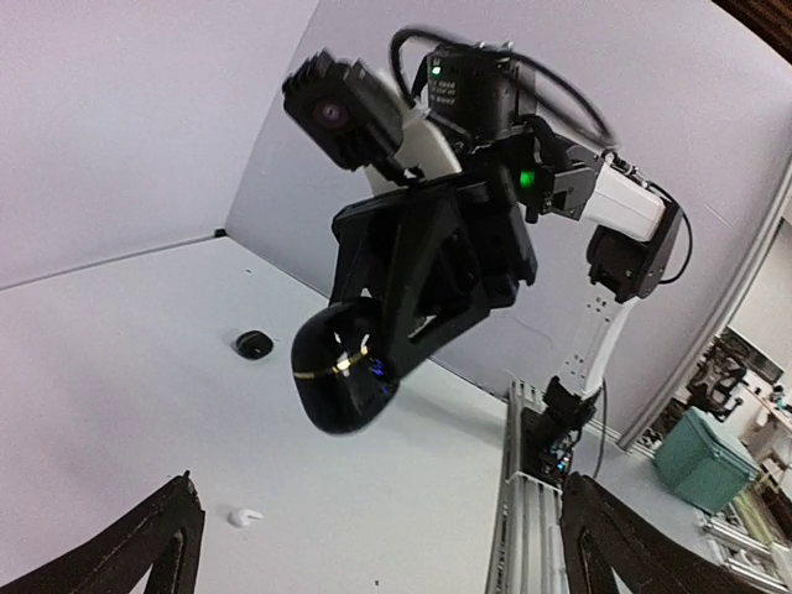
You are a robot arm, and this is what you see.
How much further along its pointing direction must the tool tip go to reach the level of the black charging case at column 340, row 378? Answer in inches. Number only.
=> 2.5
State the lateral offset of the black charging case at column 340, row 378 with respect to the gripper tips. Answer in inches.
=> 0.6 left
